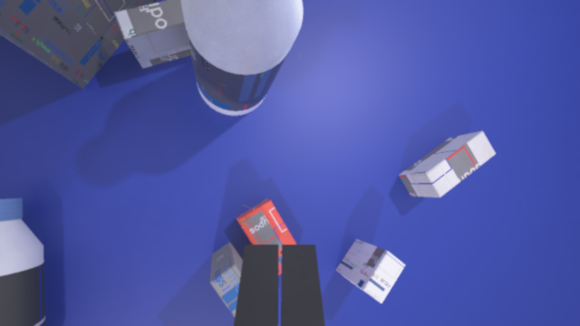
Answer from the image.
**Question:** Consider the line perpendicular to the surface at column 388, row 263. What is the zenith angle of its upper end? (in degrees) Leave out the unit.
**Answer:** 1

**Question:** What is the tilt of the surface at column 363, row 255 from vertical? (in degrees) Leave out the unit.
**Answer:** 0

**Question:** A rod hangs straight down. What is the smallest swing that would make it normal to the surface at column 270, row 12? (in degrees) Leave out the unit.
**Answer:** 64

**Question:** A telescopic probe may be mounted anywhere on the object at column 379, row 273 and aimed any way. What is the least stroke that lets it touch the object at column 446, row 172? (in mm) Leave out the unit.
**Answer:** 63

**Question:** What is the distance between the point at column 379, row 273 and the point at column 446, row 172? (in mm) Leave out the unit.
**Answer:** 100

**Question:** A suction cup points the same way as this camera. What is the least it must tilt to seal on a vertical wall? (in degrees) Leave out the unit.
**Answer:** 76

